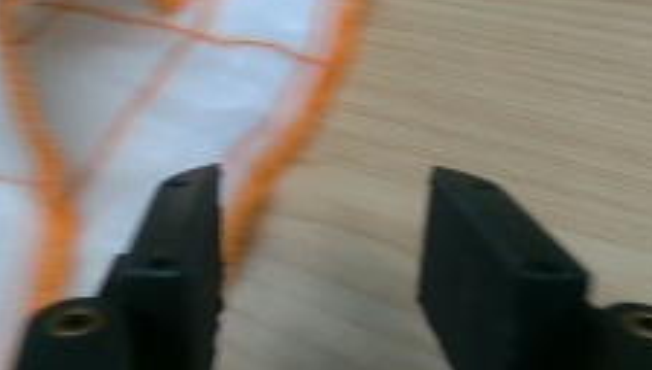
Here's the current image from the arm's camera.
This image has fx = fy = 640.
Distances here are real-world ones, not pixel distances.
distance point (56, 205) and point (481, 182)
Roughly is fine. Roughly 10cm in a straight line.
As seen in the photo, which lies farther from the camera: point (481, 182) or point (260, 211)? Probably point (260, 211).
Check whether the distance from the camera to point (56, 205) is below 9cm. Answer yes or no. No
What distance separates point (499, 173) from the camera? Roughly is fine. Its depth is about 16cm.
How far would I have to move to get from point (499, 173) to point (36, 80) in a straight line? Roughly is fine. I get 12cm.
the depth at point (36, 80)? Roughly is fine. Depth: 17cm.
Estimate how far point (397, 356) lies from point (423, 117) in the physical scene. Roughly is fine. roughly 6cm
